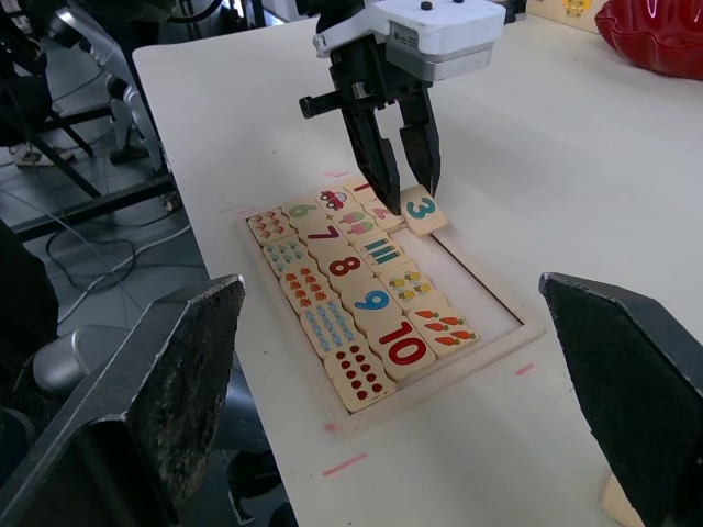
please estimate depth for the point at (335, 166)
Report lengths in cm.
38.8 centimetres.

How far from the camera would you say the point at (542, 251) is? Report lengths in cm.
28.7 centimetres.

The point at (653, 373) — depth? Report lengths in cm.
6.5 centimetres.

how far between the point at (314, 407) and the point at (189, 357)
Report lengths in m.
0.160 metres.

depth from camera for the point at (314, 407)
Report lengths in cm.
22.0 centimetres.

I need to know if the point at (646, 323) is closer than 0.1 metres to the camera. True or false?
True.

